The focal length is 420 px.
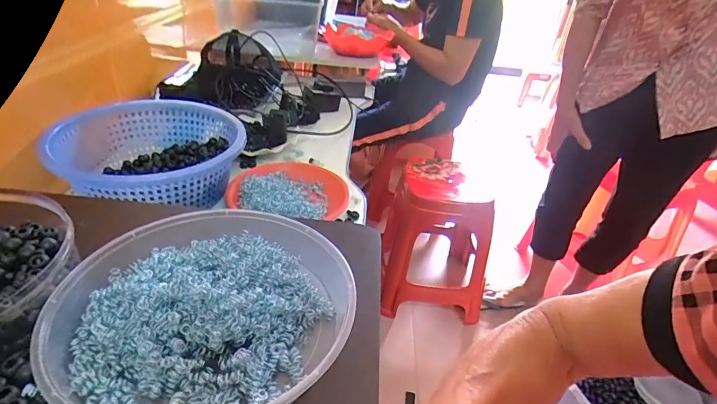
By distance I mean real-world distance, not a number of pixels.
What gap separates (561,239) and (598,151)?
0.318 m

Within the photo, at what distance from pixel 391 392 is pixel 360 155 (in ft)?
3.003

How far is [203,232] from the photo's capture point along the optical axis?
44.1cm

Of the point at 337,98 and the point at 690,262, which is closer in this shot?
the point at 690,262

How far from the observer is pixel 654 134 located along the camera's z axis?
102.6cm

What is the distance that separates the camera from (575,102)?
100.1 centimetres

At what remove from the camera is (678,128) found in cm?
92.1

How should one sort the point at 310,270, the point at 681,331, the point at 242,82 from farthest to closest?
the point at 242,82, the point at 310,270, the point at 681,331

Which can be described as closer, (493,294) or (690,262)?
(690,262)

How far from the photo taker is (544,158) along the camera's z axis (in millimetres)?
2337

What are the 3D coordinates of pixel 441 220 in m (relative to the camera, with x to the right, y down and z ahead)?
(0.246, 0.056, 1.240)

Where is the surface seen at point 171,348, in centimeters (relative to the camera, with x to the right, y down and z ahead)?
(-14.3, 11.2, 32.0)

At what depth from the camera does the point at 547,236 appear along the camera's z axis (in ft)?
4.145

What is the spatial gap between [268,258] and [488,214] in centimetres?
88.6

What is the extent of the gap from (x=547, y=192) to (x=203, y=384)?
106.0 cm

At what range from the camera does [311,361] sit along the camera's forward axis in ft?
1.123

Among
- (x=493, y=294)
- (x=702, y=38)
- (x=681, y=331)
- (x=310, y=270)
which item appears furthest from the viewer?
(x=493, y=294)

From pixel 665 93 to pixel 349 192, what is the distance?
708 millimetres

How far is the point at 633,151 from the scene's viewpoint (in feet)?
3.481

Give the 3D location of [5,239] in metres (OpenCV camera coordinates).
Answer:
(-0.322, 0.034, 0.383)

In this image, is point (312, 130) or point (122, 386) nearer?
point (122, 386)

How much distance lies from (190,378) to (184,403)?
20 millimetres

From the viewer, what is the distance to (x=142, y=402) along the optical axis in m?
0.295
